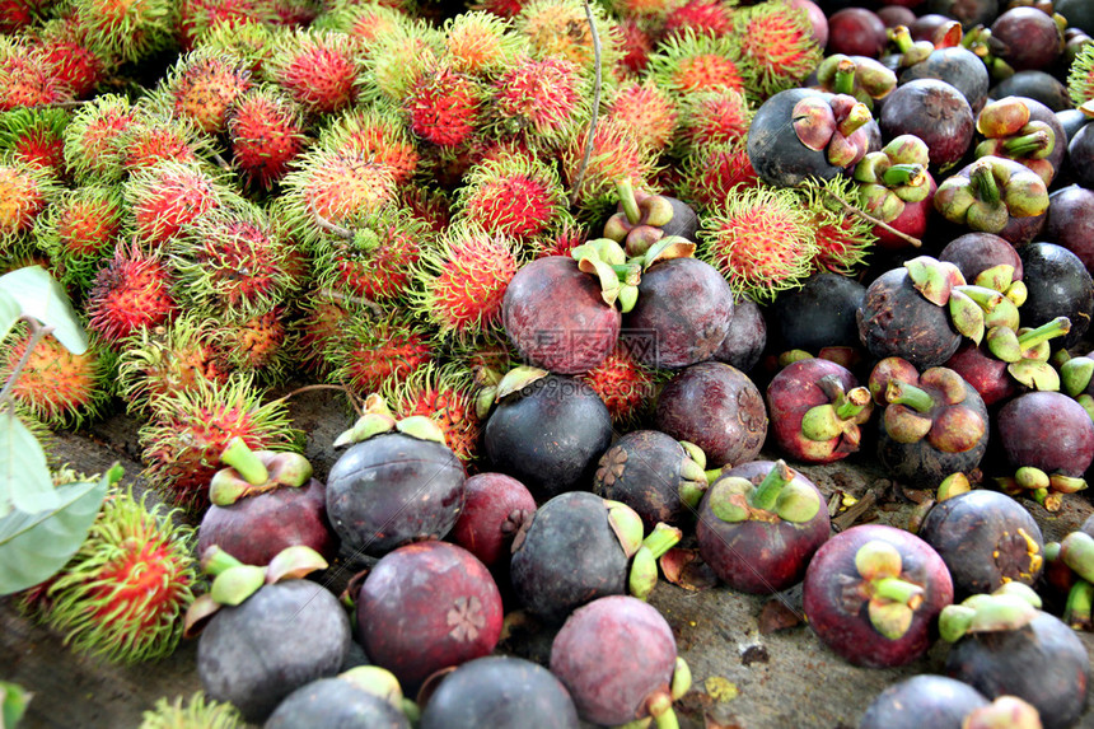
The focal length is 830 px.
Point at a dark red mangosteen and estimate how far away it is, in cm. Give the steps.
Pixel: (393, 482)
Edges: (375, 555), (408, 417)
Span in the image = sqrt((408 - 375)**2 + (555 - 417)**2) = 142 px
Physical span ~ 5.8 cm
Distance from the camera = focal length * physical span / span in the image = 830 * 5.8 / 142 = 33.9 cm
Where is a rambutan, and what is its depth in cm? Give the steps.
Pixel: (126, 583)
Edges: (98, 655), (157, 504)
Span in the image = sqrt((157 - 98)**2 + (655 - 504)**2) = 162 px
Physical span ~ 6.3 cm
Distance from the camera = focal length * physical span / span in the image = 830 * 6.3 / 162 = 32.3 cm
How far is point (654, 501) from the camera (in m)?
0.381
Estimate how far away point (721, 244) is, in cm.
44.3
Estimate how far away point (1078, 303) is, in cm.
45.0
